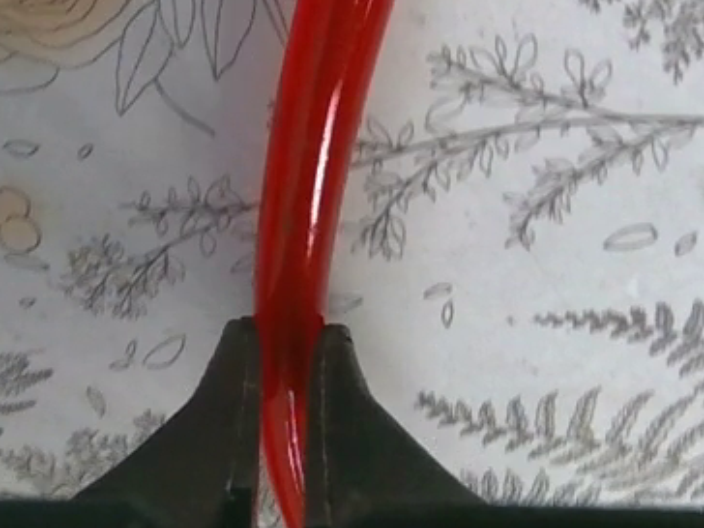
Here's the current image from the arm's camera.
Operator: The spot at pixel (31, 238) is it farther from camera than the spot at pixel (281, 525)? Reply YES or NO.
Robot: YES
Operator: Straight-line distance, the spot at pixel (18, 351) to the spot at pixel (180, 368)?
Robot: 33 mm
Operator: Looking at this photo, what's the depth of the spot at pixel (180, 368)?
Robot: 163 mm
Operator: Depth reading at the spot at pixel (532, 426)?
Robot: 168 mm
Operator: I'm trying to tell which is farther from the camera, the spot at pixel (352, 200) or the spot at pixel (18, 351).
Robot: the spot at pixel (18, 351)
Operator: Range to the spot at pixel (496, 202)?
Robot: 140 mm
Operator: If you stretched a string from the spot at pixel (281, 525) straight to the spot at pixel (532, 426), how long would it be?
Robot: 68 mm
